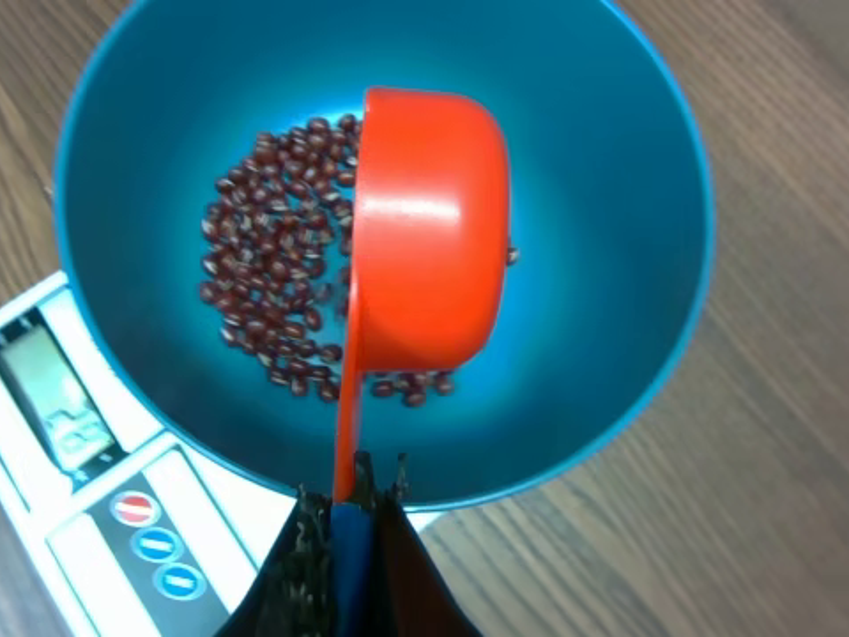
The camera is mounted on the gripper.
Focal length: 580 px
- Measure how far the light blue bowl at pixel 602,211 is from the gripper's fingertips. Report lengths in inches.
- around 5.2 in
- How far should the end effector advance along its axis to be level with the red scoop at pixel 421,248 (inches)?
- around 1.1 in
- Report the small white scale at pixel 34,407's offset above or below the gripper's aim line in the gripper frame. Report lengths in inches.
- 1.7 in down
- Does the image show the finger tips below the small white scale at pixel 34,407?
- yes
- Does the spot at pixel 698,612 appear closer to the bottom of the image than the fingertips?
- yes
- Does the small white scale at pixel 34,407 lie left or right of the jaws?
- left
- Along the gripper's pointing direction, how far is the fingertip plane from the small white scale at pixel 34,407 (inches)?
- around 4.0 in
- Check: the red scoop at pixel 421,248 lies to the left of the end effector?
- no
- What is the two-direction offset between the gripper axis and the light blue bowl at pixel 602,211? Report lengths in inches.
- 2.9 in right / 1.0 in up
